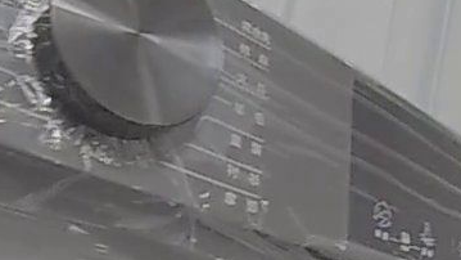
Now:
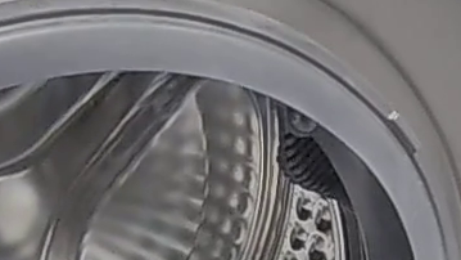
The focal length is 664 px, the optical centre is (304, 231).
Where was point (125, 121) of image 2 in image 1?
out of view
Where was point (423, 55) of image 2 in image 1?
out of view
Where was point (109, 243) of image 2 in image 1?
out of view
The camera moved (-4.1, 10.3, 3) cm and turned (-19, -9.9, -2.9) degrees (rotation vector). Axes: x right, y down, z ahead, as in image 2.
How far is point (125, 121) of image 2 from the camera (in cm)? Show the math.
Same point in image 1: out of view, so can't triangulate
Depth ≈ 48.0 cm
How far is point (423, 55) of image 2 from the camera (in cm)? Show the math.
Same point in image 1: out of view, so can't triangulate
Depth ≈ 24.7 cm
